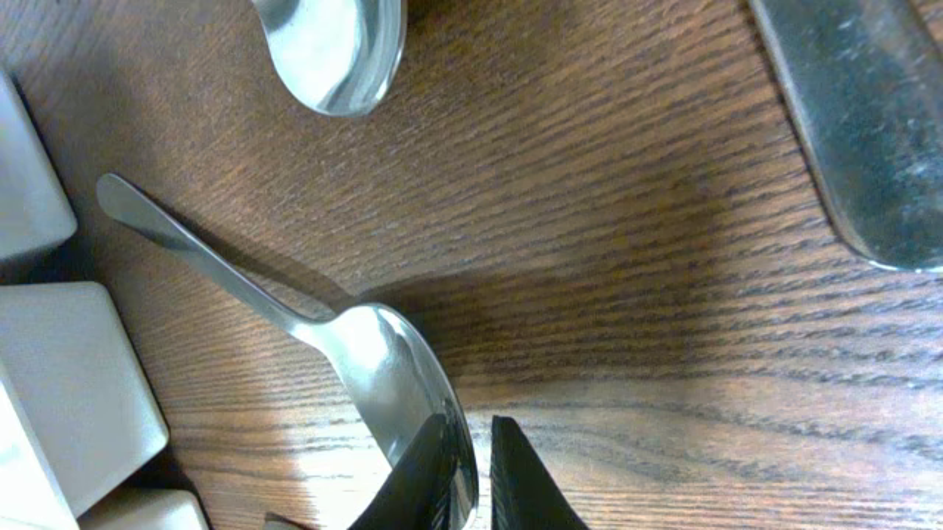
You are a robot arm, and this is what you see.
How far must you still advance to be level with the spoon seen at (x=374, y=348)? About 0.04 m.
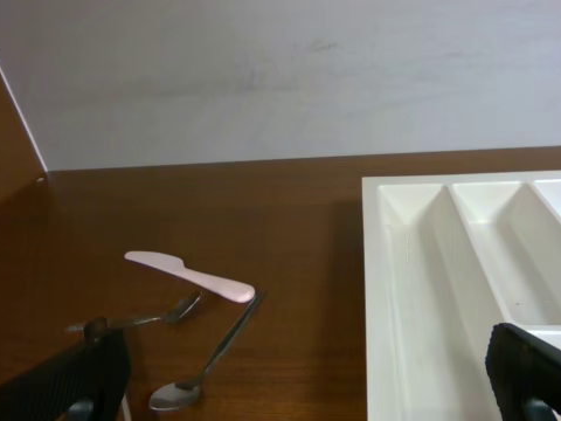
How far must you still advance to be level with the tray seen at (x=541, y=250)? About 0.23 m.
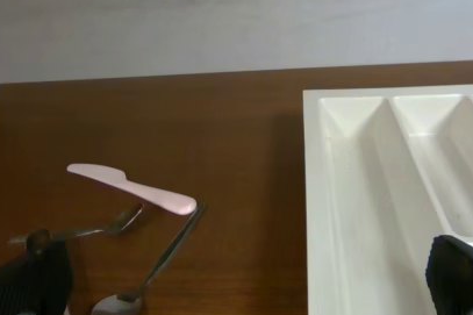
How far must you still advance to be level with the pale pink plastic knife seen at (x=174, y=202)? About 0.22 m.
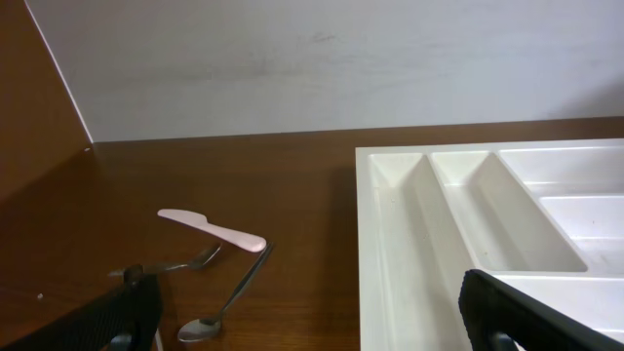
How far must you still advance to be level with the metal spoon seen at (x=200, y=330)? About 0.11 m.
